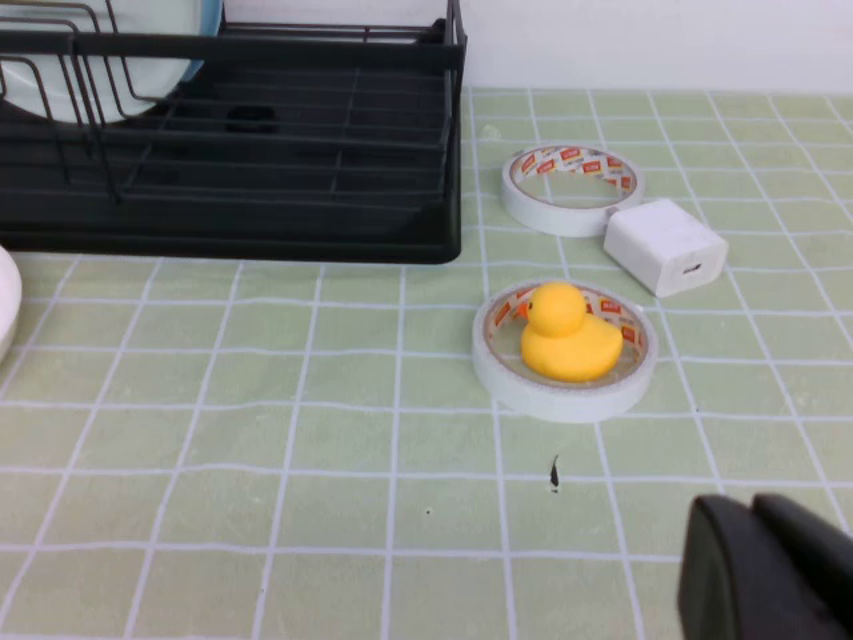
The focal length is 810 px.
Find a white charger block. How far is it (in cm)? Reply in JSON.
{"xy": [668, 250], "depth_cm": 45.5}
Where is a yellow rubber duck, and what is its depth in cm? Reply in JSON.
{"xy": [569, 346], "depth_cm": 40.6}
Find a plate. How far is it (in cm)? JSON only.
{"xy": [155, 76], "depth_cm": 55.8}
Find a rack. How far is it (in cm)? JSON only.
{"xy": [309, 143], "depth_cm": 52.0}
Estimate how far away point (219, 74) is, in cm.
63.1
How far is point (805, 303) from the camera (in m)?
0.470
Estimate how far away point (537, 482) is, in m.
0.368
